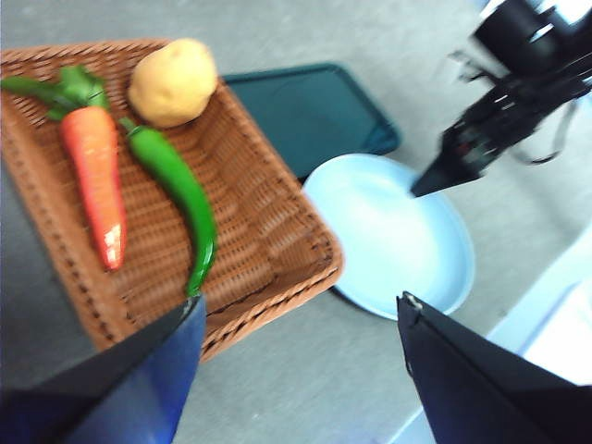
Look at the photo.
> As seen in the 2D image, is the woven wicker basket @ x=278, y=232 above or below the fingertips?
Above.
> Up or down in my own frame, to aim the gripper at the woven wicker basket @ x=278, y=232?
Down.
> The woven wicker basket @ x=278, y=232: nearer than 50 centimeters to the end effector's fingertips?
Yes.
